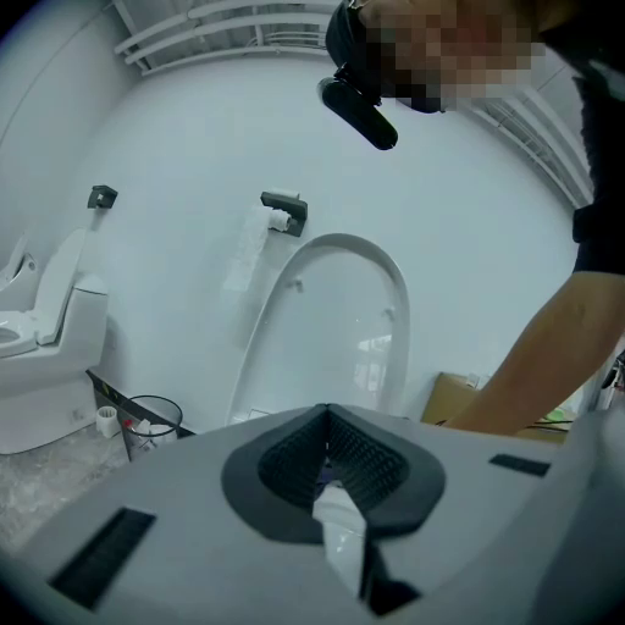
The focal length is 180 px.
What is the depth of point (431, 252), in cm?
69.2
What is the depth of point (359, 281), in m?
0.476
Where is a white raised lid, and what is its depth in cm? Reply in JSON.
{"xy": [342, 311], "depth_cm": 45.8}
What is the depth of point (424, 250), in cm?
69.0
